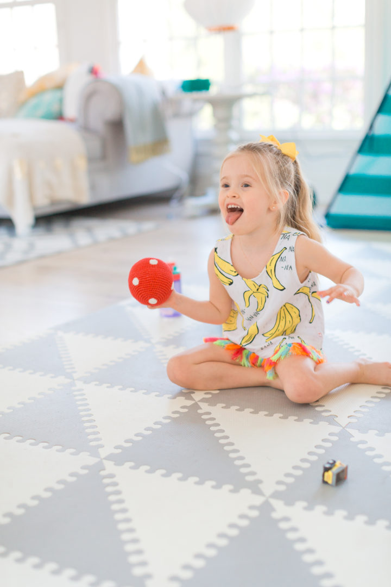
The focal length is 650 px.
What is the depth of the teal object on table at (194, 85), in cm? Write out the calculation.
Edge pixels: (180, 86), (210, 85)
True size ~ 16.6 cm
Size in pixels = sqrt((210 - 180)**2 + (86 - 85)**2) = 30 px
Depth = focal length * true size / size in pixels = 650 * 16.6 / 30 = 359.7 cm
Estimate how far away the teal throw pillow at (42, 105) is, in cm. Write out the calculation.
Edge pixels: (17, 112), (62, 112)
True size ~ 27.6 cm
Size in pixels = 62 - 17 = 45 px
Depth = focal length * true size / size in pixels = 650 * 27.6 / 45 = 398.7 cm
